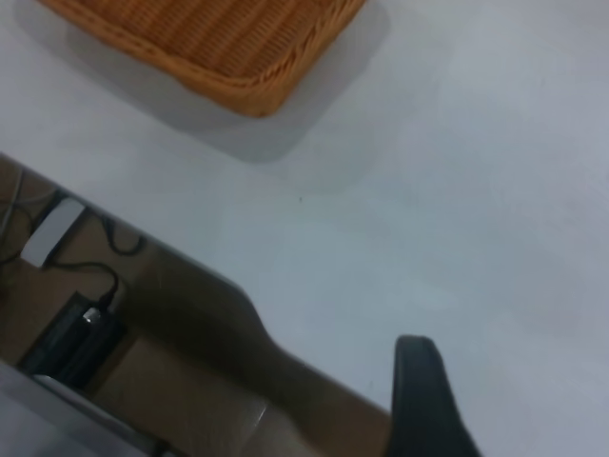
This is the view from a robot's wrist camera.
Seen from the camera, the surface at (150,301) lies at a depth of 1161 mm.
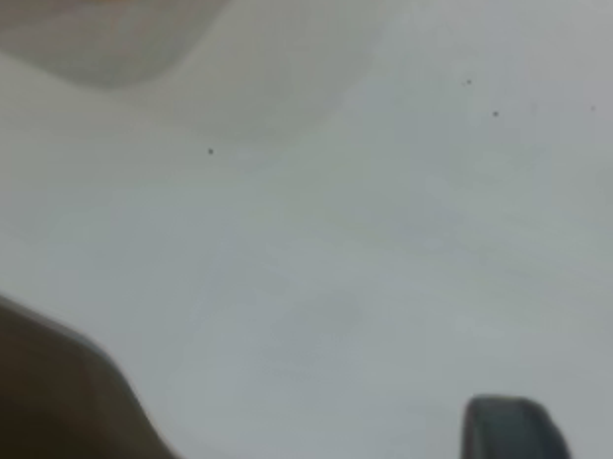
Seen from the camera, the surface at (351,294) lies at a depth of 425 mm.
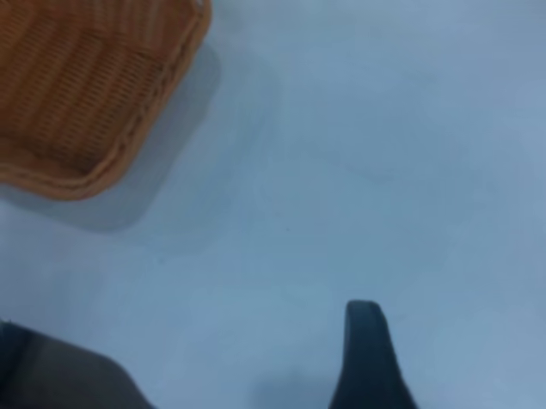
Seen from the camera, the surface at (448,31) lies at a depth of 503 mm.
